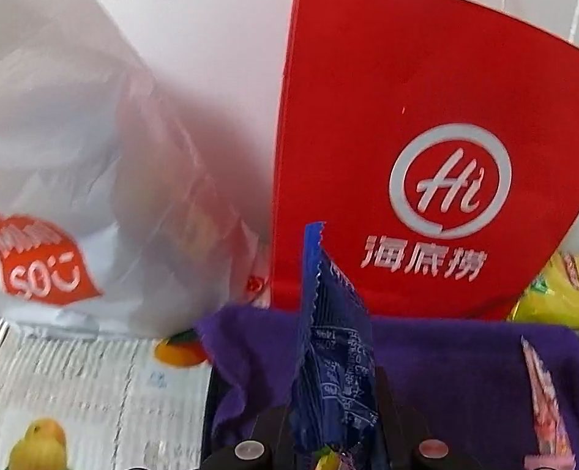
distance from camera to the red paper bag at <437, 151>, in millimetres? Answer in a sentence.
The camera sees the red paper bag at <437, 151> at a depth of 211 millimetres.
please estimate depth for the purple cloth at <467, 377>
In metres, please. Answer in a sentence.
Looking through the camera, the purple cloth at <467, 377> is about 0.274 metres away.
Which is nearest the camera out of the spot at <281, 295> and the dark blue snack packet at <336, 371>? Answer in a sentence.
Of the dark blue snack packet at <336, 371> and the spot at <281, 295>, the one nearer the lens is the dark blue snack packet at <336, 371>.
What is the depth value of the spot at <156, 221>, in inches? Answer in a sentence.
The range from the camera to the spot at <156, 221> is 8.7 inches.
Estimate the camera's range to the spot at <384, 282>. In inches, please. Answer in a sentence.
From the lens, the spot at <384, 282> is about 11.0 inches away.
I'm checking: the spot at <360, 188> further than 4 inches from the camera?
Yep
